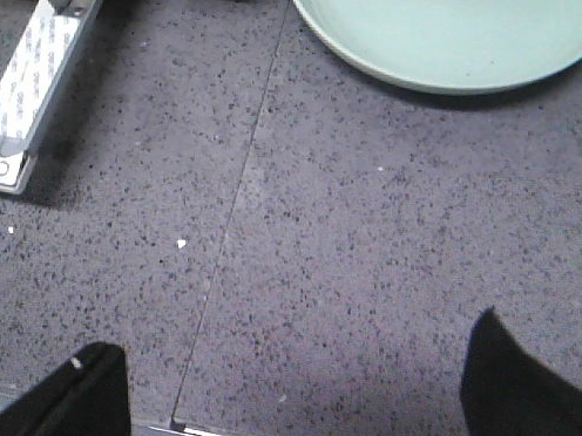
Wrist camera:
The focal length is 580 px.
What's the depth to the pale green plate at (455, 13)? Round it. -> 35 centimetres.
What's the depth to the spot at (52, 431)? Round it. -> 8 centimetres.
What's the depth to the spot at (236, 276)? Round it. -> 29 centimetres.
What's the depth to the spot at (501, 270)? Round it. -> 29 centimetres.
What's the depth to the spot at (457, 223)? Round it. -> 30 centimetres.
What's the depth to the spot at (132, 189)? Round it. -> 31 centimetres.
distance camera the spot at (184, 176)
Round it. -> 31 centimetres.
Using depth, how far is the pale green plate at (455, 13) from the spot at (501, 270)? Round it. -> 16 centimetres.
